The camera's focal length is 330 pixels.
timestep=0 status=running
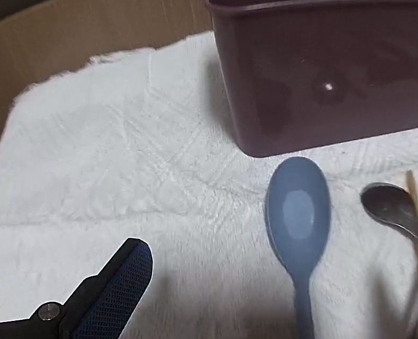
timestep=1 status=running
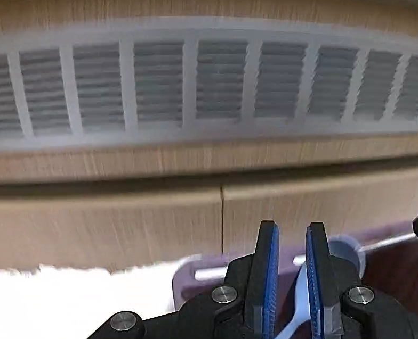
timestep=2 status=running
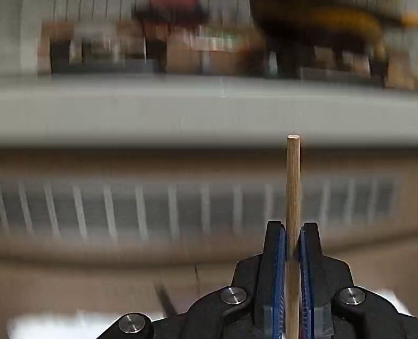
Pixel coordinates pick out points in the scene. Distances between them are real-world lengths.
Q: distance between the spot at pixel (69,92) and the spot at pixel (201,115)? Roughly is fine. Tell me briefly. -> About 13 cm.
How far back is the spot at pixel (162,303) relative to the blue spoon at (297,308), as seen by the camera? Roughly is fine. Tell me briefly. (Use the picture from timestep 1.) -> Approximately 8 cm.
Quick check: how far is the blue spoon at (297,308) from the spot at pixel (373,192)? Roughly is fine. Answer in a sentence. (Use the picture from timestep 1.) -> My estimate is 15 cm.
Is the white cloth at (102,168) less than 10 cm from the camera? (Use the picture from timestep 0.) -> no
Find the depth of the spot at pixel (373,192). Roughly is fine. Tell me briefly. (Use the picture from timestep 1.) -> Around 27 cm.
